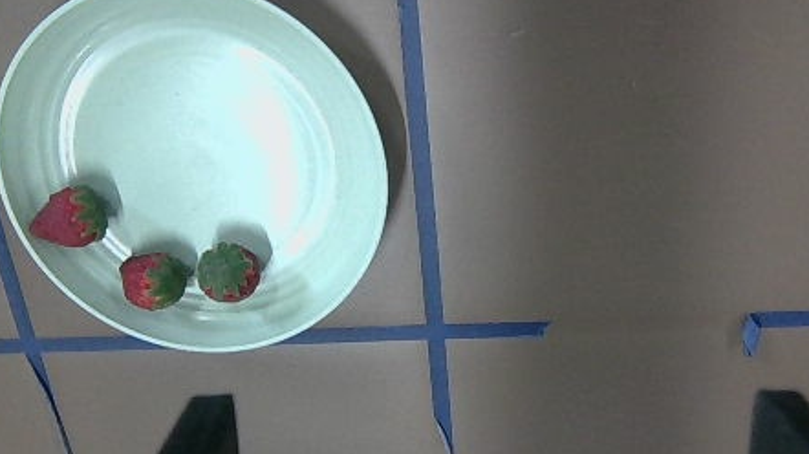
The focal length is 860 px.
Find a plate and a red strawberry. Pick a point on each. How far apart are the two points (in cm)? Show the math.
Plate: at (172, 94), depth ≈ 42.2 cm
Red strawberry: at (72, 222), depth ≈ 42.8 cm
Difference in the image plane ≈ 8.2 cm
Depth difference = 42.8 - 42.2 = 0.6 cm
Total distance = √(difference in the image plane² + depth difference²) = √(8.2² + 0.6²) = 8.2 cm
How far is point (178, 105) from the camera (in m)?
0.424
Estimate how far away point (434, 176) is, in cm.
43.6
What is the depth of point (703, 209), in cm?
43.3
